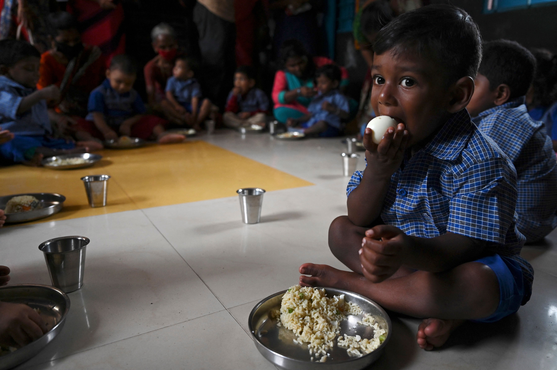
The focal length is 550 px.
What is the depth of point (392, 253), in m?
0.884
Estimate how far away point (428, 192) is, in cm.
102.3
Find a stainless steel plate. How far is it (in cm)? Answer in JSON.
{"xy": [82, 156], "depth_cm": 211.4}
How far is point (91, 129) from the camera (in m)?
2.662
